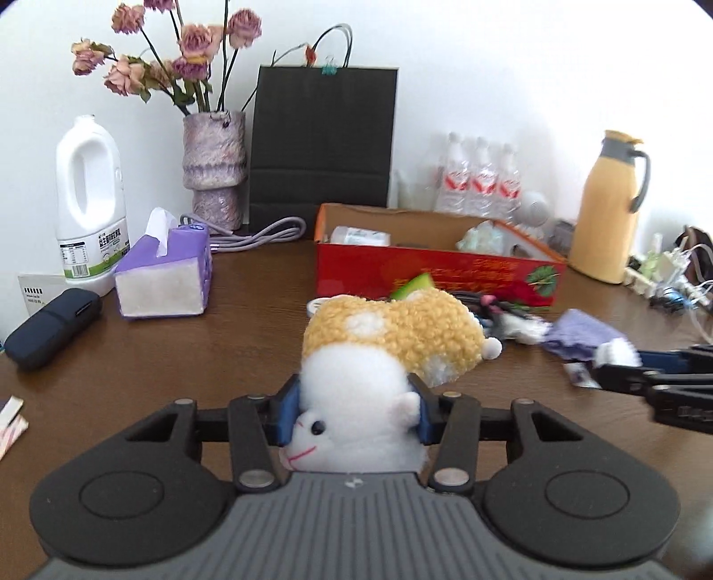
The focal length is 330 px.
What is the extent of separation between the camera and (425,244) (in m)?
0.582

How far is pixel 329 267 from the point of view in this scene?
14.07 inches

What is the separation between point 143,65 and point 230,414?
23.48 inches

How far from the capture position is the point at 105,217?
0.334 m

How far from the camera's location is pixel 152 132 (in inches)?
22.83

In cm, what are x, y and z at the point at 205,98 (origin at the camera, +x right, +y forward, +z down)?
(-26.3, 46.5, -35.1)

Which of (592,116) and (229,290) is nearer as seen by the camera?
(229,290)

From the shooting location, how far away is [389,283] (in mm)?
369

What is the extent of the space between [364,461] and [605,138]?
73.0 cm

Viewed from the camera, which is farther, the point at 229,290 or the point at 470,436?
the point at 229,290

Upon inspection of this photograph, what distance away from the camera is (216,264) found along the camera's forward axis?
46.0 centimetres

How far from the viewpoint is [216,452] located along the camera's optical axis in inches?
7.21

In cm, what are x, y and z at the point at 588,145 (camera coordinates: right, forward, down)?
(58.7, 61.8, -38.3)

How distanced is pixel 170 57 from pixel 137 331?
0.625 m

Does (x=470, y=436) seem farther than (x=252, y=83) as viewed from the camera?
No

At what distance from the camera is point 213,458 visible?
0.179 m

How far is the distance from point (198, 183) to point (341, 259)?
14.57 inches

